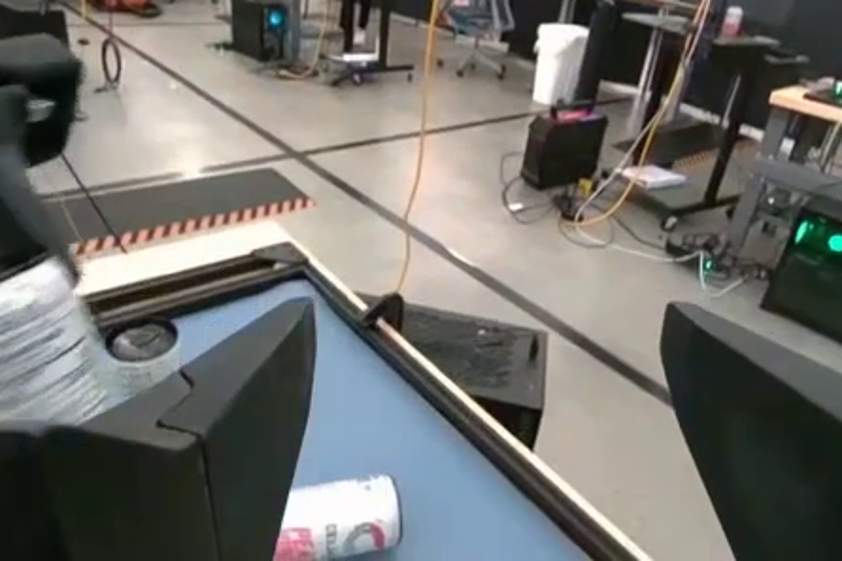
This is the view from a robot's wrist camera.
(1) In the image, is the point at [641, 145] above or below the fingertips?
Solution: above
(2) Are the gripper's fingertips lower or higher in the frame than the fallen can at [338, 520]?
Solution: higher
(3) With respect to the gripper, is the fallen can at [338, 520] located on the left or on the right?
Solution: left
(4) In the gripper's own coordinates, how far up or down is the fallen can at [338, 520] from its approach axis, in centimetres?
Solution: 32.6 centimetres down
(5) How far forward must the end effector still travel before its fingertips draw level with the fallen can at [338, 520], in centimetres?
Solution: 26.2 centimetres
